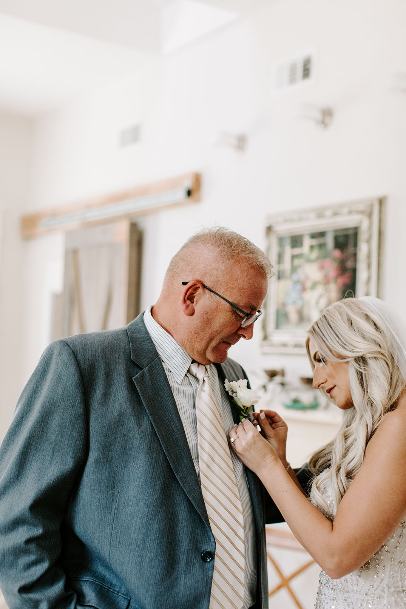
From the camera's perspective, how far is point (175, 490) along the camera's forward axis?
1.58 meters

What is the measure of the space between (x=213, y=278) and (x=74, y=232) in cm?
450

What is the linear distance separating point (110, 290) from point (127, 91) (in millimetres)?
1948

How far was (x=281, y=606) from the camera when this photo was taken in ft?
12.8

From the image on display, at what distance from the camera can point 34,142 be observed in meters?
7.04

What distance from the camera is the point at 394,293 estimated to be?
351 centimetres

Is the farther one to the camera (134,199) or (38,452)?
(134,199)

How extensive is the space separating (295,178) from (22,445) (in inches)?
124

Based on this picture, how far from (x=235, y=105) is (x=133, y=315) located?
201 centimetres

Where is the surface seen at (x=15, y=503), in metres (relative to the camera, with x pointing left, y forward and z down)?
(0.46, 1.48, 0.49)

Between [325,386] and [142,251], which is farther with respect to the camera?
[142,251]

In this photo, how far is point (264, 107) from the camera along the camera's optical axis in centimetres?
442

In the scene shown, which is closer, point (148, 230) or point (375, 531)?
point (375, 531)

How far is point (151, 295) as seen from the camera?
5.33 meters

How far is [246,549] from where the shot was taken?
1739 mm

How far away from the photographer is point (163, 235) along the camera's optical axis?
17.1 ft

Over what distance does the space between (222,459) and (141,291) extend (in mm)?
3773

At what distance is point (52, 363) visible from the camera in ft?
5.24

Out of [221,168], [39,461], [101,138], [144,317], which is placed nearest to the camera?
[39,461]

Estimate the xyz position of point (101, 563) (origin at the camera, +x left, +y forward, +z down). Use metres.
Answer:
(0.27, 1.57, 0.68)

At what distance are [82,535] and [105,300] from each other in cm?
413

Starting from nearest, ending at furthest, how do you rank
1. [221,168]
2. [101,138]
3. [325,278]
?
1. [325,278]
2. [221,168]
3. [101,138]

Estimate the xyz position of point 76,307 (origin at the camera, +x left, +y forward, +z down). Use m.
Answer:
(1.24, 5.90, 0.03)
